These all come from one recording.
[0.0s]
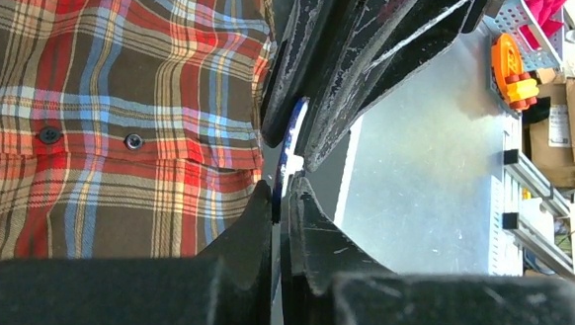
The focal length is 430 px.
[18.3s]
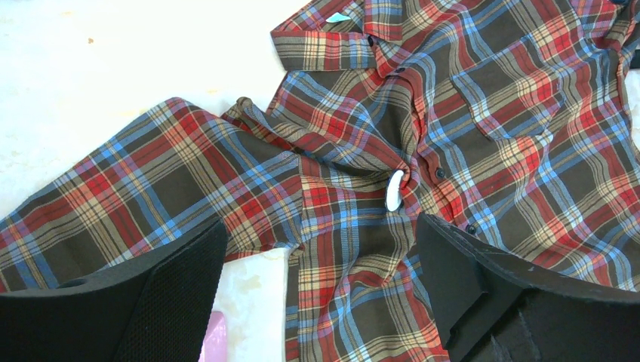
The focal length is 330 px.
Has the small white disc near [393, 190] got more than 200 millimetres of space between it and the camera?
Yes
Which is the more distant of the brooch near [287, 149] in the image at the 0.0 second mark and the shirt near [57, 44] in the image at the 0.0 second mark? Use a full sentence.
Depth comparison of the brooch near [287, 149] in the image at the 0.0 second mark and the shirt near [57, 44] in the image at the 0.0 second mark: the farther is the shirt.
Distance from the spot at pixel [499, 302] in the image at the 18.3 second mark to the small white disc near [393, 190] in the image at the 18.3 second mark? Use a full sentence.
Taking depth into account, the small white disc near [393, 190] in the image at the 18.3 second mark and the spot at pixel [499, 302] in the image at the 18.3 second mark are 234 millimetres apart.
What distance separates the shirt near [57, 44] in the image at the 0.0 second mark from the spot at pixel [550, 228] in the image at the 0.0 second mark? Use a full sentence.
The straight-line distance between the shirt near [57, 44] in the image at the 0.0 second mark and the spot at pixel [550, 228] in the image at the 0.0 second mark is 949 millimetres.
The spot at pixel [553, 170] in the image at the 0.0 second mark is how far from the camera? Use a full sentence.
The spot at pixel [553, 170] in the image at the 0.0 second mark sits 1179 millimetres from the camera.
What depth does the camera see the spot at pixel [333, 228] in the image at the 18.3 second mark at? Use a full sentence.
Measured from the camera, the spot at pixel [333, 228] in the image at the 18.3 second mark is 361 millimetres away.
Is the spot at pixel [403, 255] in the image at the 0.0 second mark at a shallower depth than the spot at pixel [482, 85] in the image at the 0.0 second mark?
Yes
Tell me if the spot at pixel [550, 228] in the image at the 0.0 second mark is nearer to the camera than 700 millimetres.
No
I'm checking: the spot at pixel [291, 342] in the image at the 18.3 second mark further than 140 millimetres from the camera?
Yes
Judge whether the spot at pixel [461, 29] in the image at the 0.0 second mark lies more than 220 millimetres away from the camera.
No
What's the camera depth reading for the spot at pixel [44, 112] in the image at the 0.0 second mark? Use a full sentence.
As far as I can tell, the spot at pixel [44, 112] in the image at the 0.0 second mark is 281 millimetres from the camera.
